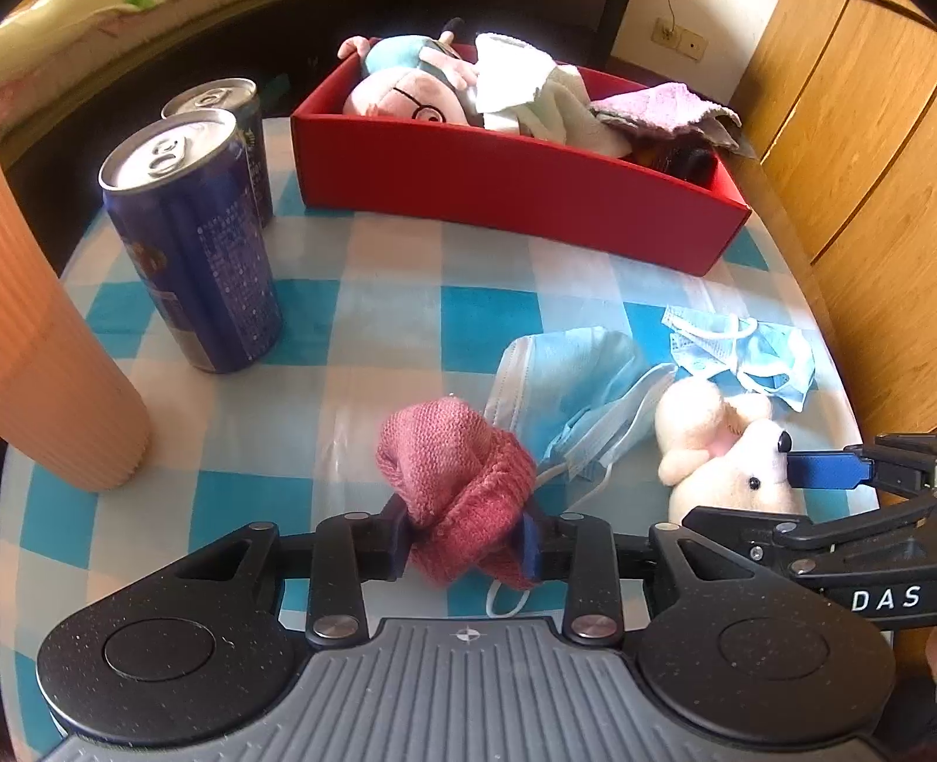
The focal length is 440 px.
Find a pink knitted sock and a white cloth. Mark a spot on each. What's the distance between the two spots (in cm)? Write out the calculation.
Pink knitted sock: at (460, 478), depth ≈ 12.1 cm
White cloth: at (527, 77), depth ≈ 19.6 cm
Offset in the image plane ≈ 20.4 cm
Depth offset = 19.6 − 12.1 = 7.5 cm
Distance = √(offset in the image plane² + depth offset²) = √(20.4² + 7.5²) = 21.7 cm
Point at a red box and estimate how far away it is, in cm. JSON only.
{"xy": [516, 182], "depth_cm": 22.8}
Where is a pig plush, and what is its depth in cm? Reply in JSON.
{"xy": [404, 97], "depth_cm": 21.6}
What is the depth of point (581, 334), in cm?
20.1
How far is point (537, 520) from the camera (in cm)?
11.0
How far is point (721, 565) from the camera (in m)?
0.075
